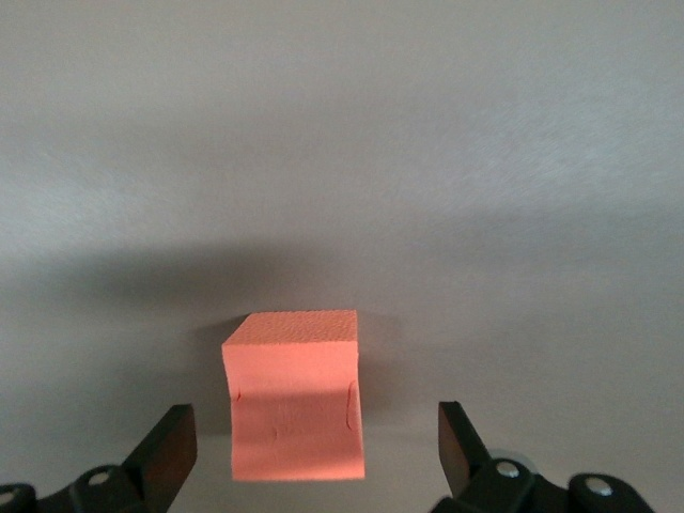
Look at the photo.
Guess how far point column 360, row 141 is from the lens. Roughly is fine.
0.22 m
Identify the one closer to the camera: the orange block at pixel column 296, row 412 or point column 9, row 148.
the orange block at pixel column 296, row 412
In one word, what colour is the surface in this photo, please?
Grey
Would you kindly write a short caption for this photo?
Orange block between black gripper fingers
Work out how far point column 290, row 98 is from the camera's viewpoint. Roughly is fine.
0.22 m
What's the distance from my viewpoint to point column 44, row 409? Roughly is fine.
0.24 m
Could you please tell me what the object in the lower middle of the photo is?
An orange-pink block
